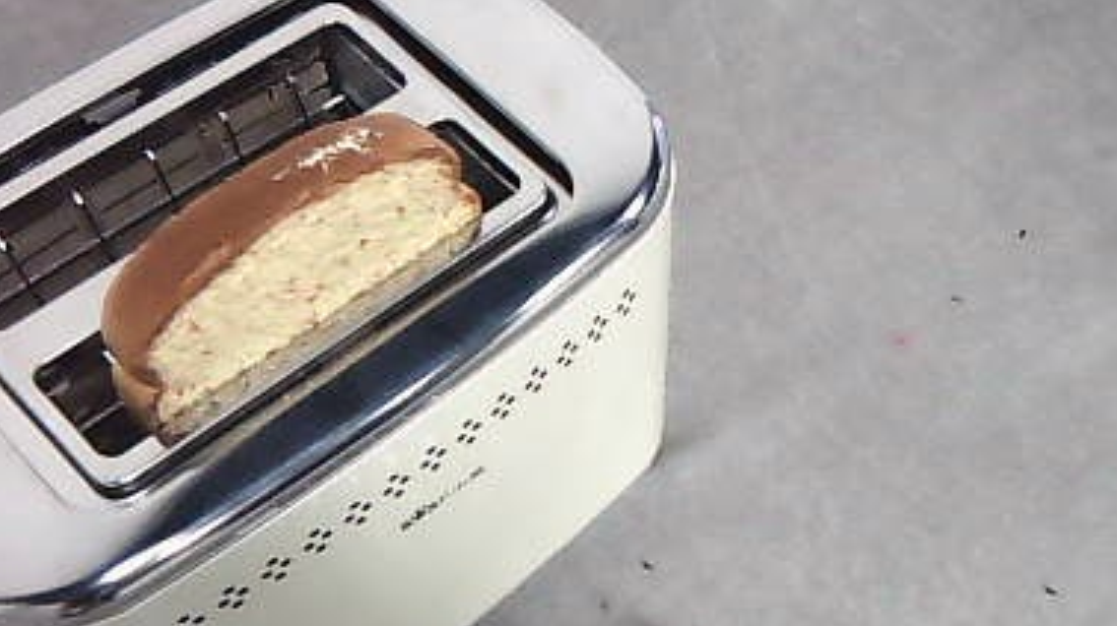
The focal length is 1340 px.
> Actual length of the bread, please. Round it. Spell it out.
Ten centimetres
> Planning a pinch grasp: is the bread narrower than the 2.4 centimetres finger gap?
No
